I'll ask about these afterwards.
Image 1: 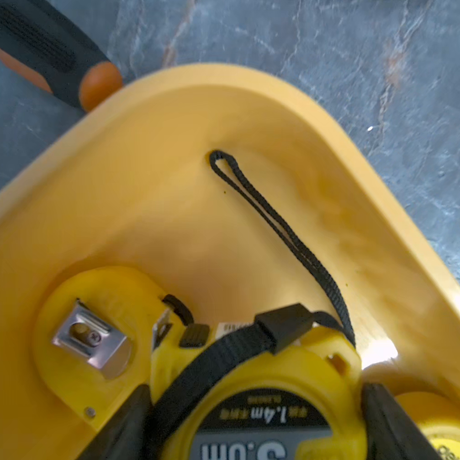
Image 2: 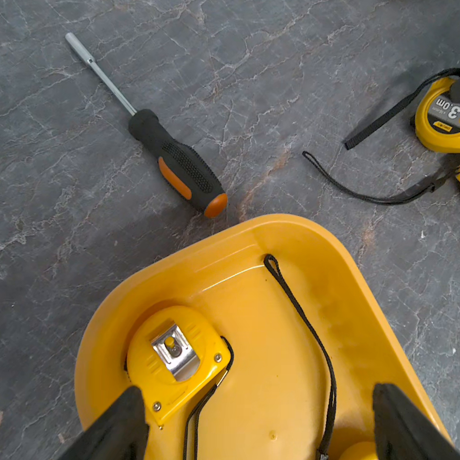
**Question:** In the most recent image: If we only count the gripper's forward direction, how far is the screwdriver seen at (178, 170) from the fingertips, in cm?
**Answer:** 16 cm.

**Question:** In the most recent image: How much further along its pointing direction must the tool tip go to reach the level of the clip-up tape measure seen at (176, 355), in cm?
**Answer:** 8 cm.

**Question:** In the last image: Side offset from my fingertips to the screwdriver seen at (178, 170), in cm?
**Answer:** Left 6 cm.

